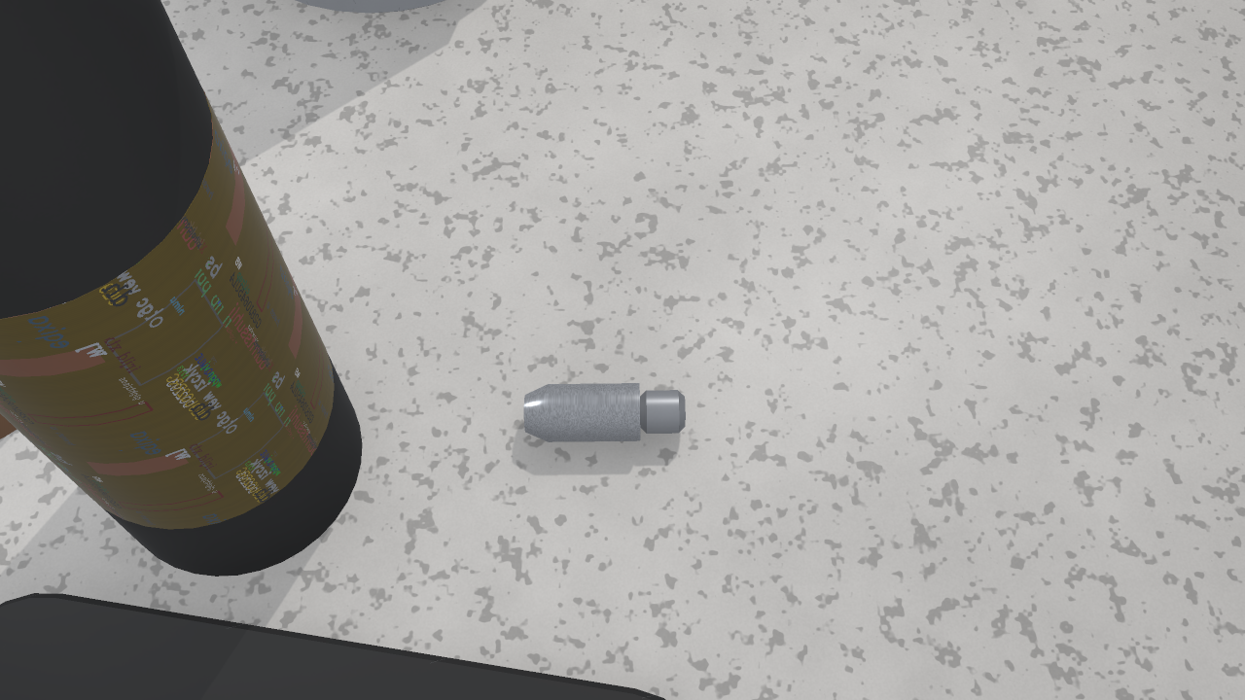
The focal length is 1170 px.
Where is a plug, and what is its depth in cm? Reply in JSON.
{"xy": [601, 412], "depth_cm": 35.6}
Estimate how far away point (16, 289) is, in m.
0.213
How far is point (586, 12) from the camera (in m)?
0.461
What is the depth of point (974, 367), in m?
0.382
